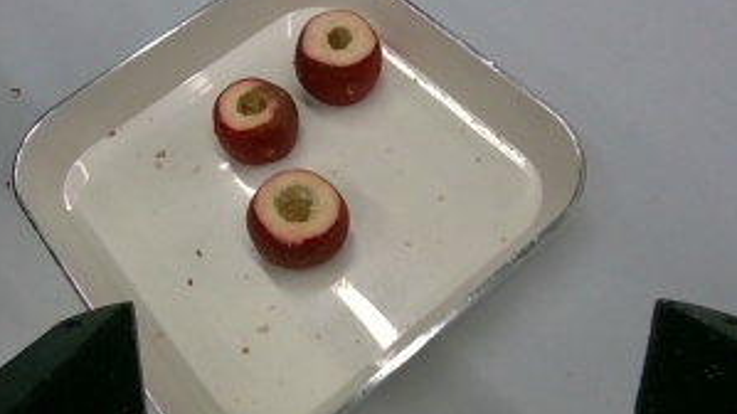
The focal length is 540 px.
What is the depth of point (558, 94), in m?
0.19
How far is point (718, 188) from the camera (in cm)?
17.3
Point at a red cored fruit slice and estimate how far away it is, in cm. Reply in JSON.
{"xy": [299, 218], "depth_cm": 16.3}
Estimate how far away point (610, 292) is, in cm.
16.4
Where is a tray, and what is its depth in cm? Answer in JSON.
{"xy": [449, 156], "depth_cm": 18.4}
